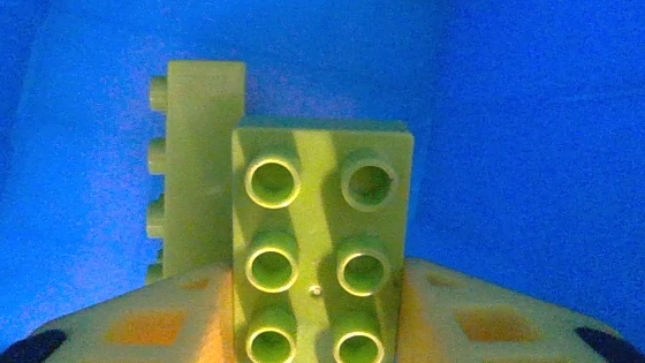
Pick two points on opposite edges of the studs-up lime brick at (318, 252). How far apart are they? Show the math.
Real size ≈ 3.0 cm
Edges: (234, 252), (403, 252)
Size in the image = 403 − 234 = 169 px
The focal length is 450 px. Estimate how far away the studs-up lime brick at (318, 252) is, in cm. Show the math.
Depth = focal length × real size / size in the image = 450 × 3.0 / 169 = 8.0 cm
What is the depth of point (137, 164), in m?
0.14
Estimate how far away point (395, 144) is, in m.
0.08
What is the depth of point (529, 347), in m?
0.06
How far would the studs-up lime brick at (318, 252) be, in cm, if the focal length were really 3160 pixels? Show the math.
Depth = focal length × real size / size in the image = 3160 × 3.0 / 169 = 56.1 cm
